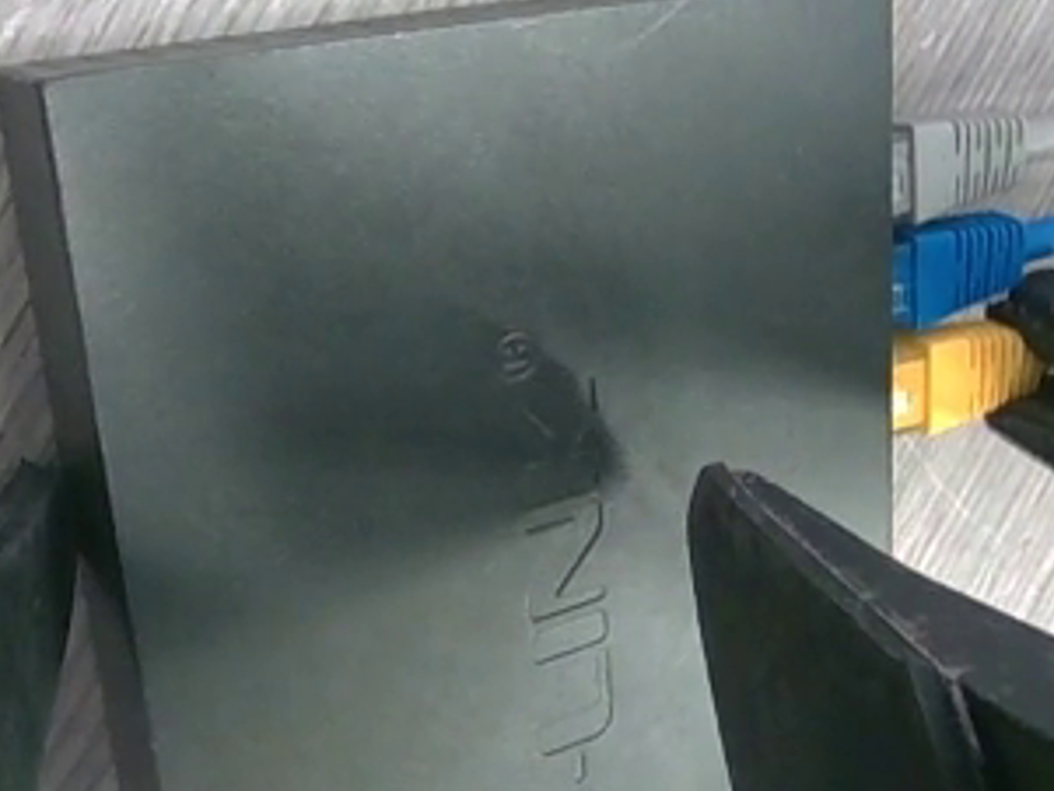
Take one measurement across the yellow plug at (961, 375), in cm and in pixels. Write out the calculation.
True size ≈ 1.5 cm
Endpoints: (949, 322), (973, 424)
Size in pixels = √((973 − 949)² + (424 − 322)²) = 105 px
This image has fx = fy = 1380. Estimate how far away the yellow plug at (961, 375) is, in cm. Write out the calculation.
Depth = focal length × true size ÷ size in pixels = 1380 × 1.5 ÷ 105 = 19.7 cm
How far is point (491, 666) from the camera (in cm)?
15.4
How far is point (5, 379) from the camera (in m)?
0.148
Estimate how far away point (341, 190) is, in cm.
13.5
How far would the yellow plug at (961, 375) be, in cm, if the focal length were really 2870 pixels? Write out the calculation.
Depth = focal length × true size ÷ size in pixels = 2870 × 1.5 ÷ 105 = 41.0 cm
